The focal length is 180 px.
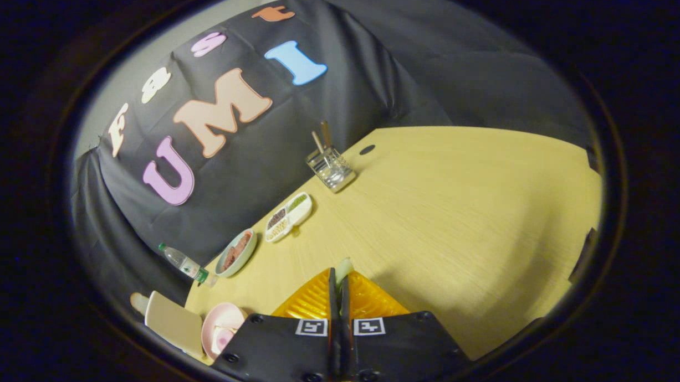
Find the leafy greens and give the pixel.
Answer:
[344,267]

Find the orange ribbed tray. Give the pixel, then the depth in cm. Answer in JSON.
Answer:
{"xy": [369, 299], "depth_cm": 8.9}

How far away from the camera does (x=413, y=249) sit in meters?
0.185

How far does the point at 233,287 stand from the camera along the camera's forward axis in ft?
1.101

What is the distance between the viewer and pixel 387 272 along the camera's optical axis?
7.12 inches

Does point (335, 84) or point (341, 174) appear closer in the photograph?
point (341, 174)

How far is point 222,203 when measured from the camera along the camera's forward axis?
2.306 ft

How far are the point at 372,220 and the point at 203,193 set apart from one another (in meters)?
0.778

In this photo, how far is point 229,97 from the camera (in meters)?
0.575

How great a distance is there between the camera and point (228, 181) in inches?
27.06

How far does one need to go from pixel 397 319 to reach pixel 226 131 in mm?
837

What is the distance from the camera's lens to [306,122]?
2.344 ft

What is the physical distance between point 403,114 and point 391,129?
27.1cm

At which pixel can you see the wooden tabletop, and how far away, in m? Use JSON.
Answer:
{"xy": [454, 213], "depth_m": 0.187}

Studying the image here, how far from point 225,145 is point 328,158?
529 millimetres

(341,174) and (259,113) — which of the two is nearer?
(341,174)

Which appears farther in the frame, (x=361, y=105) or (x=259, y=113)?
(x=361, y=105)

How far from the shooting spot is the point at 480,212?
0.525 ft

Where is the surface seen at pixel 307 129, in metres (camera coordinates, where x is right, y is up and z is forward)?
(-0.136, 0.299, 0.725)

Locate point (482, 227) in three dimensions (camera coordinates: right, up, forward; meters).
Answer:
(0.150, -0.042, 0.144)
